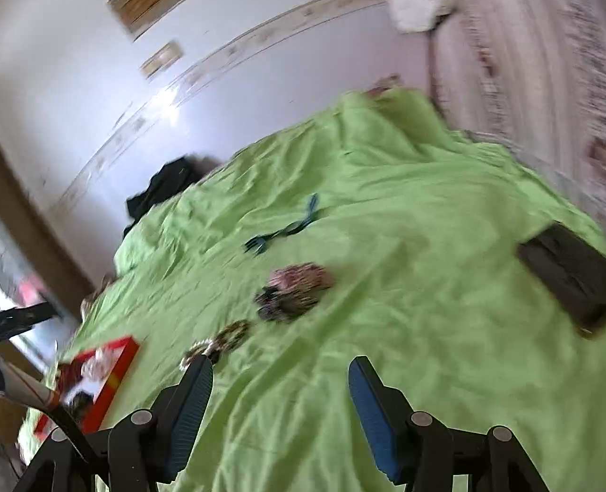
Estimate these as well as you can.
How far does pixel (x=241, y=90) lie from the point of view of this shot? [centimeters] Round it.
Approximately 92 centimeters
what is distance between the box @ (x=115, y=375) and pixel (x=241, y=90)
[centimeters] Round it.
Approximately 95 centimeters
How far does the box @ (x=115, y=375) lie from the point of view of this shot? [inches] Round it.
Approximately 17 inches
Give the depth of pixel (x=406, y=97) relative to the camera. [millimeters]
Approximately 652 millimeters
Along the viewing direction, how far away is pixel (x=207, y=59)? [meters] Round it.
Approximately 0.86 meters
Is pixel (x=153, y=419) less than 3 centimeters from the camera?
Nope
